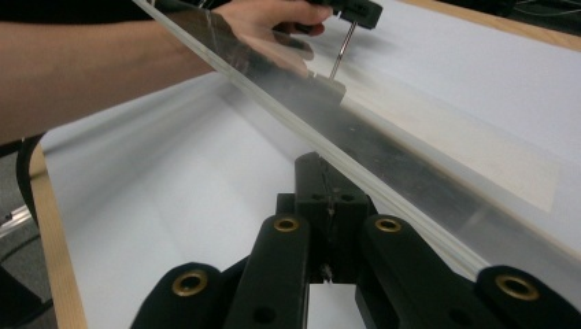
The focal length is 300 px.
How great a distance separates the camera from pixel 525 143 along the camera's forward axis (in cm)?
24.6

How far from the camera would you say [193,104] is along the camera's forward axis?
0.342 m

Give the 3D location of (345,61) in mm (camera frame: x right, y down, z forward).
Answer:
(68, -124, 359)

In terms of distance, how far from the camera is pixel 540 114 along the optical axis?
26.4 cm

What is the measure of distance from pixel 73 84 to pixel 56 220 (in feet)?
0.418

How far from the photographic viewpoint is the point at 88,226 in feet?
0.831

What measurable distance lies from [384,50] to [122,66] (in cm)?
28.6

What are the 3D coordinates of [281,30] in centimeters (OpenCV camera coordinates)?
(-0.9, -14.4, 32.2)

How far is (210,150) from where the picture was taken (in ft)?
0.952

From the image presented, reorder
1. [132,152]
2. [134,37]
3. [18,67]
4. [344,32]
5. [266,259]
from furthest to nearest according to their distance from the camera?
1. [344,32]
2. [132,152]
3. [134,37]
4. [18,67]
5. [266,259]

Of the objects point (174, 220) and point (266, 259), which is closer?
point (266, 259)

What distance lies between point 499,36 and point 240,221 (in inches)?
14.49

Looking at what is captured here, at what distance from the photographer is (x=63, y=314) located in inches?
8.27

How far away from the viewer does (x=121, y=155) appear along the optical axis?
1.000 ft

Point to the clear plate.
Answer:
(411, 178)

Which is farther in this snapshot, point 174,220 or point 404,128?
point 404,128

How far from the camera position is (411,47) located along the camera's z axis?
0.360m

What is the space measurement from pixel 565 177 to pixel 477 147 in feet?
0.199
